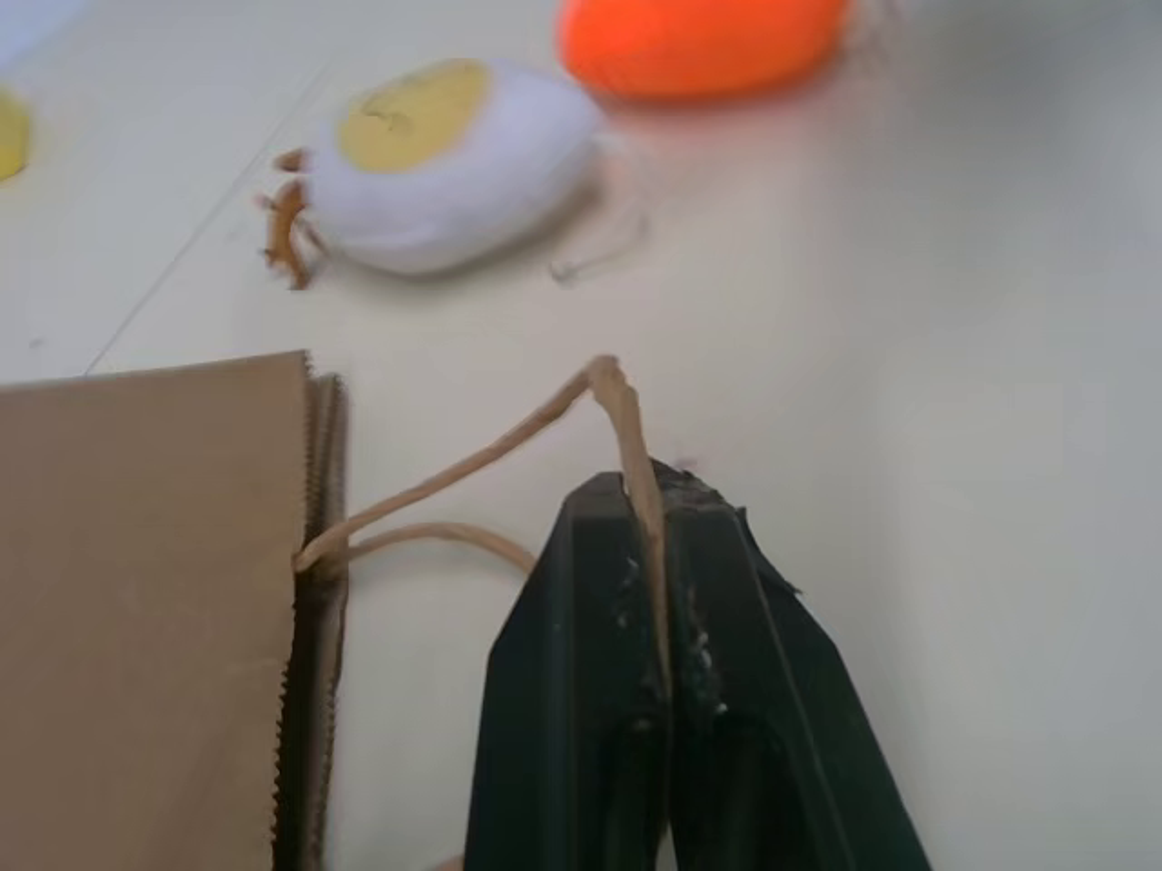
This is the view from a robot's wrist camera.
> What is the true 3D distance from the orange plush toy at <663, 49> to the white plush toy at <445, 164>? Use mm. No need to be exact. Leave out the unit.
80
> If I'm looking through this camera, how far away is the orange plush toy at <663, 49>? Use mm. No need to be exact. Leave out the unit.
218
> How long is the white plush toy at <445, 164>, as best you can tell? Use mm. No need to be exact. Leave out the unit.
110
